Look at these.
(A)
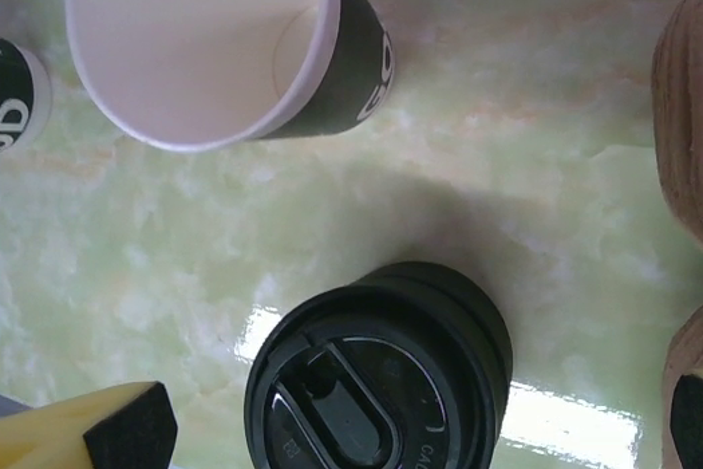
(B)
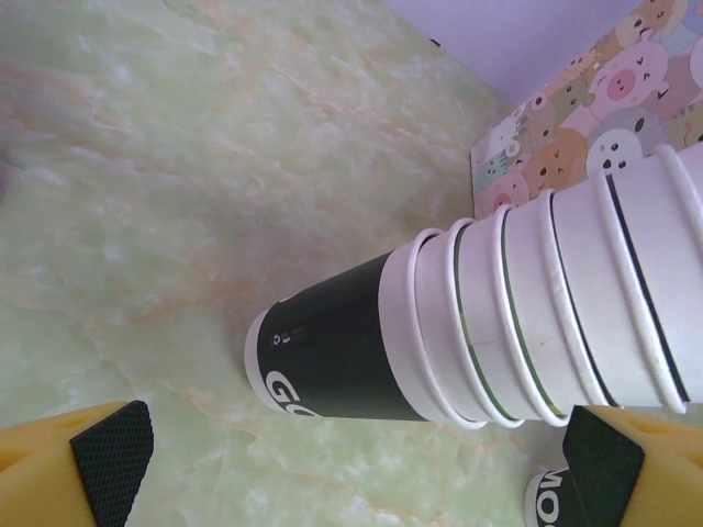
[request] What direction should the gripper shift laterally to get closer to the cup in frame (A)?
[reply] left
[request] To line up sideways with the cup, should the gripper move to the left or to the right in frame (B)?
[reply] right
